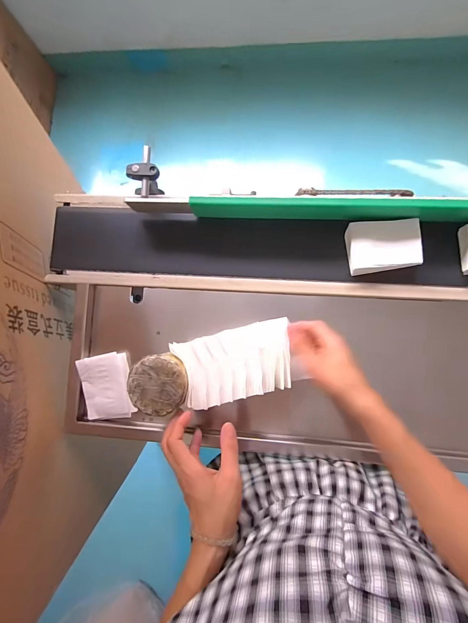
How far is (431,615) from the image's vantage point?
0.656 feet

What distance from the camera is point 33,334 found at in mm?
479

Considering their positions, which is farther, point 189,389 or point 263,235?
point 263,235

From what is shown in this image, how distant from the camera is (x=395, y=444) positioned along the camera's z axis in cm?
35.0

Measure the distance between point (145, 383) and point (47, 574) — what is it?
0.878 feet

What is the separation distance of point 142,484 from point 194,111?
1960mm

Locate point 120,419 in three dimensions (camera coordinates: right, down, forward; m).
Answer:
(-0.190, 0.182, 0.512)

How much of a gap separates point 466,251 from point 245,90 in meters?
1.607

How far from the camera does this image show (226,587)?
0.846 ft

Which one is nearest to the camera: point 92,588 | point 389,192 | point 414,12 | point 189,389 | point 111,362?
point 189,389

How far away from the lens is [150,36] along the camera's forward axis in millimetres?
1736

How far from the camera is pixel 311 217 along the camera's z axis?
52.6 cm

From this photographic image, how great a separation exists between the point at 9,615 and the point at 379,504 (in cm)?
43.9

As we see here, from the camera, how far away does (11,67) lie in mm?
1338

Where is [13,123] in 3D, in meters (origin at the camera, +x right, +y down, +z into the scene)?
(-0.425, -0.363, 0.588)

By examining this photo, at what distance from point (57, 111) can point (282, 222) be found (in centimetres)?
168.2

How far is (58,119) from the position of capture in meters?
1.607

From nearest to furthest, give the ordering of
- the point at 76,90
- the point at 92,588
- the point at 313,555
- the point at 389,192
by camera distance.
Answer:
the point at 313,555 → the point at 389,192 → the point at 92,588 → the point at 76,90

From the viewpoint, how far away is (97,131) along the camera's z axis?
1669 mm

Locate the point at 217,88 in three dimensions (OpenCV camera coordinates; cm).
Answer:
(-8.7, -119.5, 163.1)

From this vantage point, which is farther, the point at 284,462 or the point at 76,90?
the point at 76,90

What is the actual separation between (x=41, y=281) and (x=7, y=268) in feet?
0.329
